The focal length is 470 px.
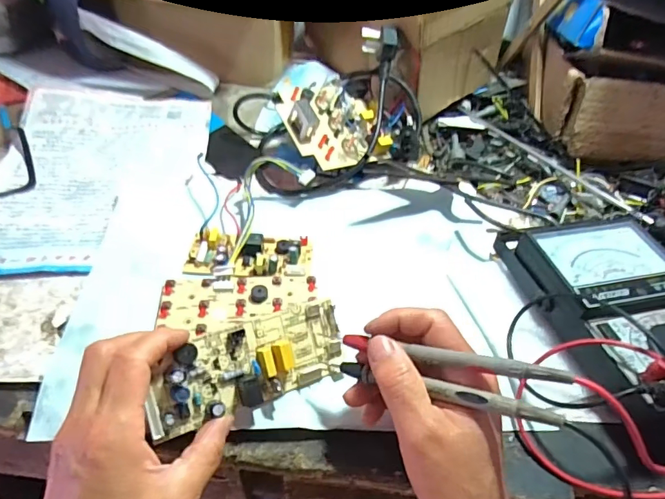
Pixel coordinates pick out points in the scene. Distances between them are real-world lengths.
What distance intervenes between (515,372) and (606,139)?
0.375m

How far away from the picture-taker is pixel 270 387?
31.8 cm

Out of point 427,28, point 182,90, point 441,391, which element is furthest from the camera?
point 182,90

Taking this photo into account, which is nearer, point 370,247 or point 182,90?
point 370,247

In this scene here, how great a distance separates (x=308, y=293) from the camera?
393 mm

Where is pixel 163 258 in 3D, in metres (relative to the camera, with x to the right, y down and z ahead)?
(-0.150, 0.008, 0.415)

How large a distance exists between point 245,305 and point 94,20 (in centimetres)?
40.7

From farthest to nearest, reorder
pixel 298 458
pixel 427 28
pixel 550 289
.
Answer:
pixel 427 28 → pixel 550 289 → pixel 298 458

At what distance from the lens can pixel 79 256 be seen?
1.349ft

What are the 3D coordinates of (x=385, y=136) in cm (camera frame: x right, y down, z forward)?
(5.7, -12.2, 50.2)

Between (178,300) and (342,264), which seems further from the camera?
(342,264)

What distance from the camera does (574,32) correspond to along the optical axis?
19.03 inches

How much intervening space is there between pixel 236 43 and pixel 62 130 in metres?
0.233

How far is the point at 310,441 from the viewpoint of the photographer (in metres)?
0.311

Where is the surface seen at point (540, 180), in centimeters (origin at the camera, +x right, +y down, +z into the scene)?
(23.0, -7.6, 51.6)

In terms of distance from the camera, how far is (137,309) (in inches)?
14.82

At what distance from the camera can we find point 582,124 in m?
0.495

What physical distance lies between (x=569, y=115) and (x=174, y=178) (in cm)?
42.9

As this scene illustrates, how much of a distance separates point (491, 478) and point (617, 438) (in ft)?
0.458

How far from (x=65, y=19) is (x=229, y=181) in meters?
0.312

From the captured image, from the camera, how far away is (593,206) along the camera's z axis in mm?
472

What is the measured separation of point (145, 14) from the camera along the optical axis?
0.582 meters
